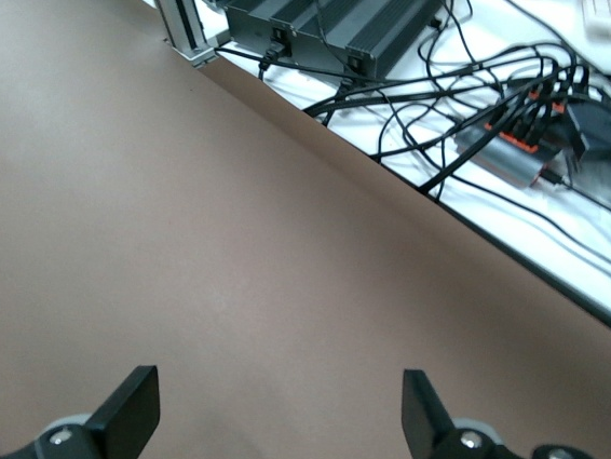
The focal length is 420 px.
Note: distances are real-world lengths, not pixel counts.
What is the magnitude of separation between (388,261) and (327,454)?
0.17 meters

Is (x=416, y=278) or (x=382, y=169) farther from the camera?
(x=382, y=169)

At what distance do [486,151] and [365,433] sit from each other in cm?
29.9

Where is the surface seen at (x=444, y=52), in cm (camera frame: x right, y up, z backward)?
(18.8, 24.1, -55.9)

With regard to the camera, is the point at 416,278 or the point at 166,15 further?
the point at 166,15

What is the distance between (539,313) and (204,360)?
28.0cm

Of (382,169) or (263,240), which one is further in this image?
(382,169)

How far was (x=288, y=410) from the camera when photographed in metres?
0.32

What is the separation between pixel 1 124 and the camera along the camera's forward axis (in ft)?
1.74

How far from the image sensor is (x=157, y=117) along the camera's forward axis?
518 mm

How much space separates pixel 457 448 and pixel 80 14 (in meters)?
0.80

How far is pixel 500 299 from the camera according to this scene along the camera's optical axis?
0.35 m

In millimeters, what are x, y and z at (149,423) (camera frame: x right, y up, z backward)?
(-53, -66, -142)

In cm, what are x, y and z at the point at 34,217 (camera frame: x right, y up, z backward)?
(-28.7, 1.3, -44.3)

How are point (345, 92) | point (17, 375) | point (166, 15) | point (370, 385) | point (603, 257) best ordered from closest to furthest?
point (370, 385) < point (17, 375) < point (603, 257) < point (345, 92) < point (166, 15)

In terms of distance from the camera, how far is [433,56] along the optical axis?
1.825ft

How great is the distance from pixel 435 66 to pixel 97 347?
19.90 inches

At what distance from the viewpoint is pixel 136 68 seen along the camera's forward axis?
57.7 cm

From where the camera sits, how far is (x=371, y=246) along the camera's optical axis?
393mm

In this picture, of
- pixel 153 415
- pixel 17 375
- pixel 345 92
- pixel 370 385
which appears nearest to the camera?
pixel 153 415

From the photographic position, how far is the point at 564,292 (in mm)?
361

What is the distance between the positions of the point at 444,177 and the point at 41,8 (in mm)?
710

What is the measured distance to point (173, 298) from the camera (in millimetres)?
379
